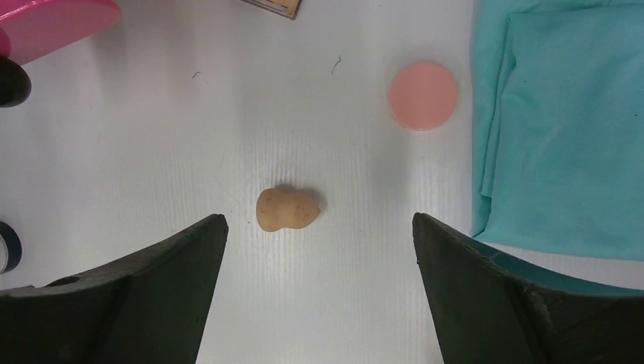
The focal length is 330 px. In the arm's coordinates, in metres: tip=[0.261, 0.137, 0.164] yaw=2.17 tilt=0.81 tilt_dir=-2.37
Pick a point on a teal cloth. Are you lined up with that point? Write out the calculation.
Teal cloth: at (557, 49)
Where the gripper would land if it went straight down: (348, 185)
Offset right in the picture ≈ 0.155 m
Offset up in the picture ≈ 0.106 m
Picture right, in the arm's axes = (cos(yaw), sin(yaw)) = (cos(2.17), sin(2.17)) = (-0.564, 0.826)
Picture up, in the arm's axes = (-sin(yaw), cos(yaw)) = (-0.826, -0.564)
Move = offset right × picture right + offset up × picture up = 0.155 × (-0.564, 0.826) + 0.106 × (-0.826, -0.564) = (-0.175, 0.068) m
New position = tip + move = (0.261, 0.137) + (-0.175, 0.068) = (0.086, 0.205) m
Length of the move = √((-0.175)² + 0.068²) = 0.188 m
Lined up (within 0.02 m)? 0.188 ≥ 0.02, so no
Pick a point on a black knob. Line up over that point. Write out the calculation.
Black knob: at (17, 95)
Where the gripper would land if it went straight down: (348, 185)
Offset right in the picture ≈ -0.189 m
Offset up in the picture ≈ 0.066 m
Picture right, in the arm's axes = (cos(yaw), sin(yaw)) = (cos(2.17), sin(2.17)) = (-0.564, 0.826)
Picture up, in the arm's axes = (-sin(yaw), cos(yaw)) = (-0.826, -0.564)
Move = offset right × picture right + offset up × picture up = -0.189 × (-0.564, 0.826) + 0.066 × (-0.826, -0.564) = (0.052, -0.193) m
New position = tip + move = (0.261, 0.137) + (0.052, -0.193) = (0.313, -0.056) m
Length of the move = √(0.052² + (-0.193)²) = 0.200 m
Lined up before moving (within 0.02 m)? 0.200 ≥ 0.02, so no
